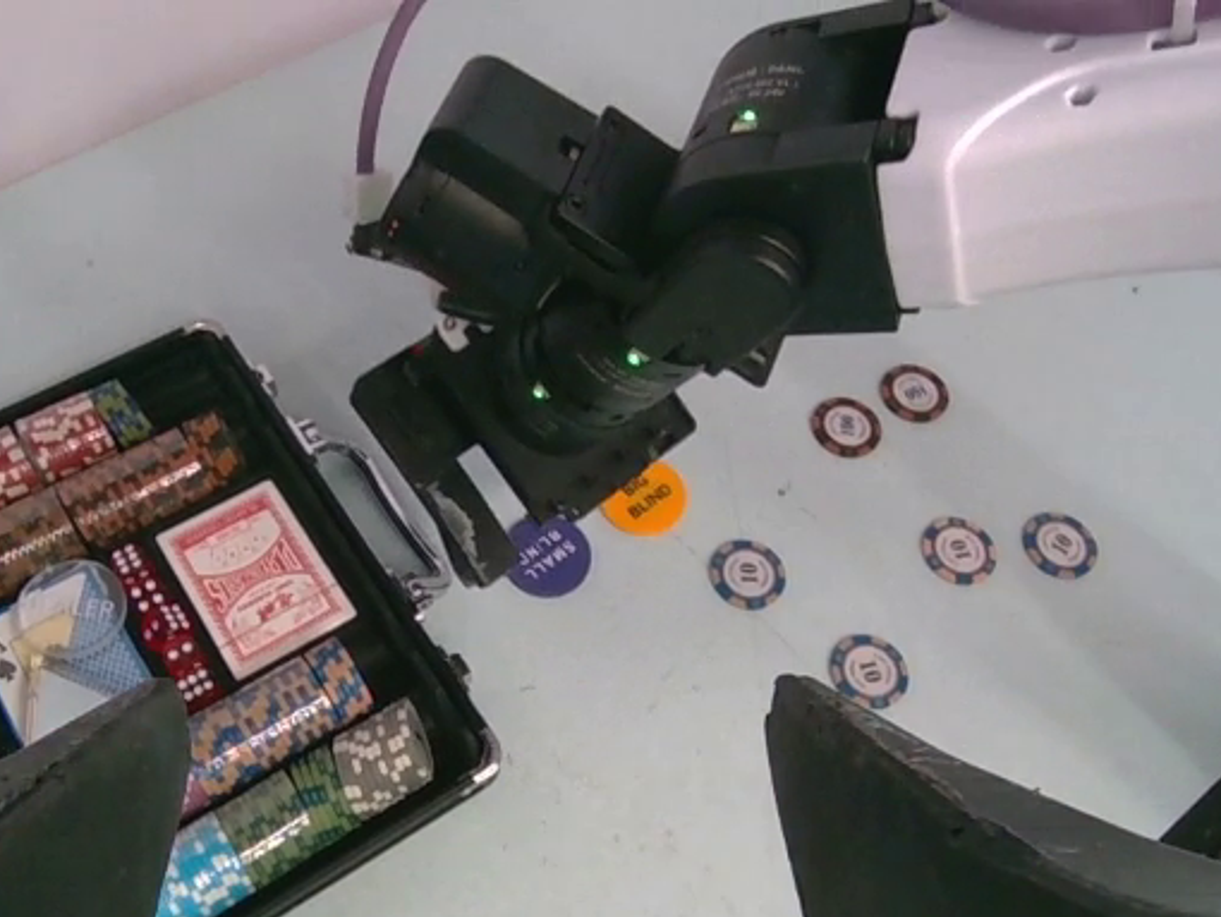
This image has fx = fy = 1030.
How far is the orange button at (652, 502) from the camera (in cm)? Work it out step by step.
Actual span ~ 4.4 cm
Endpoints: (621, 527), (682, 480)
Apparent span = sqrt((682 - 621)**2 + (527 - 480)**2) = 77 px
Depth = focal length * actual span / apparent span = 1030 * 4.4 / 77 = 58.9 cm
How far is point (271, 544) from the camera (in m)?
0.516
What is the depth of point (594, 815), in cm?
49.0
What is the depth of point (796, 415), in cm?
59.5
